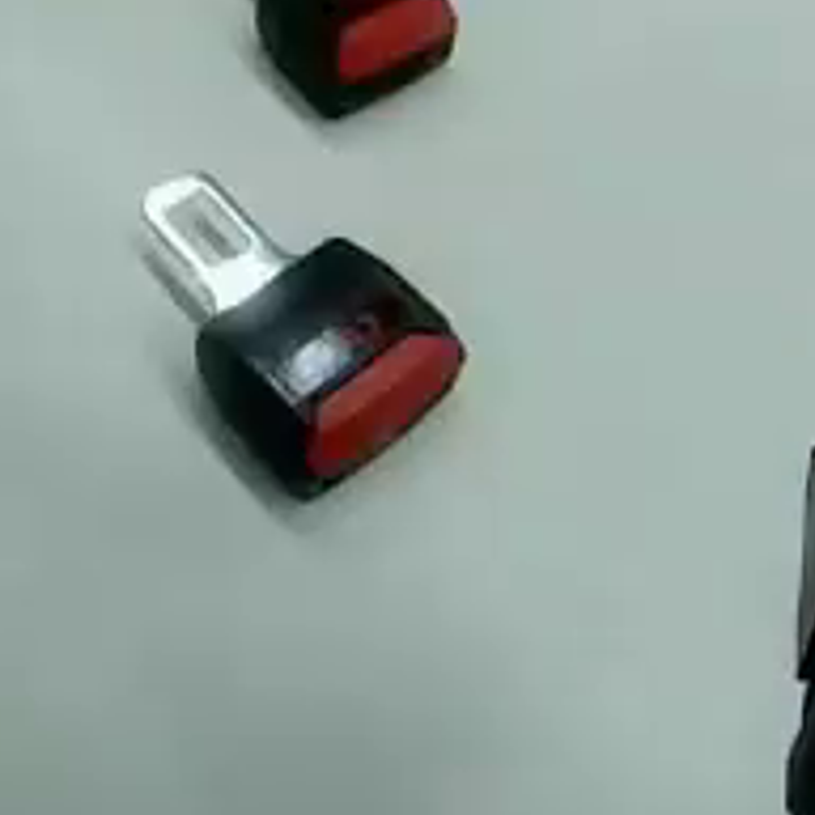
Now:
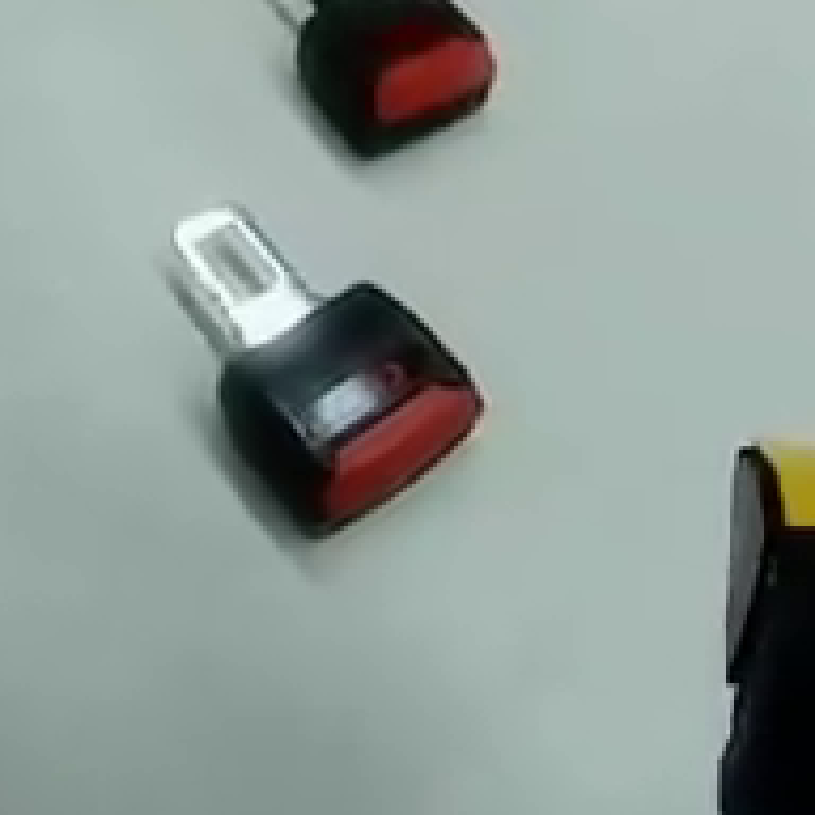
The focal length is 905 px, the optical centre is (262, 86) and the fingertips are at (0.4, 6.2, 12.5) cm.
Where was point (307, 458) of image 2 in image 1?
[288, 416]
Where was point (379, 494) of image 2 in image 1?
[366, 450]
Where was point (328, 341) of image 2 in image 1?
[301, 298]
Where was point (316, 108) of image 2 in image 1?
[278, 72]
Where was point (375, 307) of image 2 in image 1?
[348, 261]
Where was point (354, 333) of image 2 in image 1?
[326, 288]
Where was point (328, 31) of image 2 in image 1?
out of view
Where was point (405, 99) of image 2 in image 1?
[367, 57]
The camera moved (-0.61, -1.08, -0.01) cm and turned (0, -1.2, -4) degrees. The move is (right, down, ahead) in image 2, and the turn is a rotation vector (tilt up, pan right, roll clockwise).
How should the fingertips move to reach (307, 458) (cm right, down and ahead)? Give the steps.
In image 1: (288, 416)
Lens distortion: too large to triangulate
Depth by eye ~ 19.5 cm
Right of the camera ~ 1.0 cm
Down from the camera ~ 8.5 cm
Offset = (right, down, depth) - fingertips = (1.0, 8.5, 19.5) - (0.4, 6.2, 12.5) = (0.6, 2.3, 7.0) cm
If I closed now, would that point be between the fingertips? no
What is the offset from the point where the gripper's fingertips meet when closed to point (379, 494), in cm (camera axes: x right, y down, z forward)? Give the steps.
In image 1: (366, 450)
Lens distortion: too large to triangulate
Depth by eye ~ 20.3 cm
Right of the camera ~ 2.9 cm
Down from the camera ~ 9.9 cm
Offset = (right, down, depth) - fingertips = (2.9, 9.9, 20.3) - (0.4, 6.2, 12.5) = (2.5, 3.7, 7.8) cm
If I closed now, would that point be between the fingertips? no
